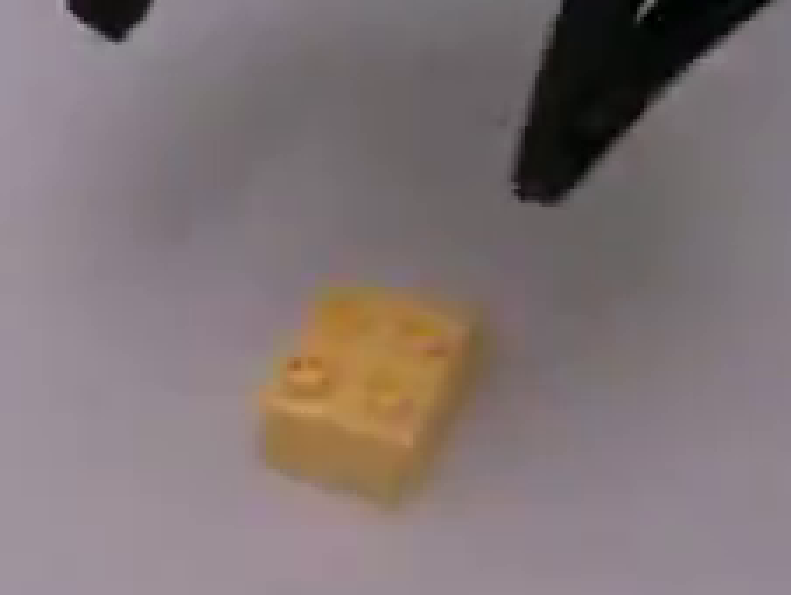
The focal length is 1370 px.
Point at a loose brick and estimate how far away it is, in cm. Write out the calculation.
Position in the image: (369, 397)
Edges: (316, 485), (413, 291)
Apparent size = √((413 − 316)² + (485 − 291)²) = 217 px
Actual size ≈ 4.4 cm
Depth = focal length × actual size / apparent size = 1370 × 4.4 / 217 = 27.8 cm
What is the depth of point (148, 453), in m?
0.275
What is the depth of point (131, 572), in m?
0.256
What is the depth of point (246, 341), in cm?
29.4
